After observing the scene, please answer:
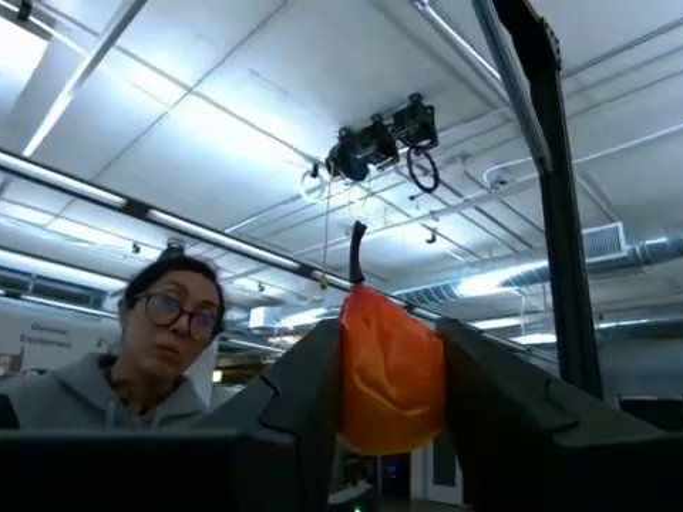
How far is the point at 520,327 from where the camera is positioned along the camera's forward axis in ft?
14.092

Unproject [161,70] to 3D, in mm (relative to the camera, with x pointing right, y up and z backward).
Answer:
(-850, 876, -2152)

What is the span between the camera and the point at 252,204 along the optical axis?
10.173 feet

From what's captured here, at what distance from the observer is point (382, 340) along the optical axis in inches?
3.94

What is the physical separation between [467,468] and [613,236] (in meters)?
3.443

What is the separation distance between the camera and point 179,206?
3.162 metres

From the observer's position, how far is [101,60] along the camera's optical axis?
6.270 ft

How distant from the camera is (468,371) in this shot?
0.083m

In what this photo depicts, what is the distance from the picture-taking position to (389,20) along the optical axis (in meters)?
1.873

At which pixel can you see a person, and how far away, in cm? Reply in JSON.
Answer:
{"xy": [161, 354], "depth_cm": 59.8}

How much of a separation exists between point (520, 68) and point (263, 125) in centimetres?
202.4

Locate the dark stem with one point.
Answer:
(355, 258)

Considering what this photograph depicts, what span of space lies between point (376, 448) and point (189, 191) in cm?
311.4

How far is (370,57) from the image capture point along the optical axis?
2.031 metres

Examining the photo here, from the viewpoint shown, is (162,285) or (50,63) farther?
(50,63)

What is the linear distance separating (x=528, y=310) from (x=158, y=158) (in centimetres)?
331.2

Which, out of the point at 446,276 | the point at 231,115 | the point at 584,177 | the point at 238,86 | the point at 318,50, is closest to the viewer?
the point at 318,50

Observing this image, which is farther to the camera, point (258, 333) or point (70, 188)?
point (258, 333)

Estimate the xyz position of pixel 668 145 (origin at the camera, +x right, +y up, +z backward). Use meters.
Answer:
(1.740, 0.587, -2.425)
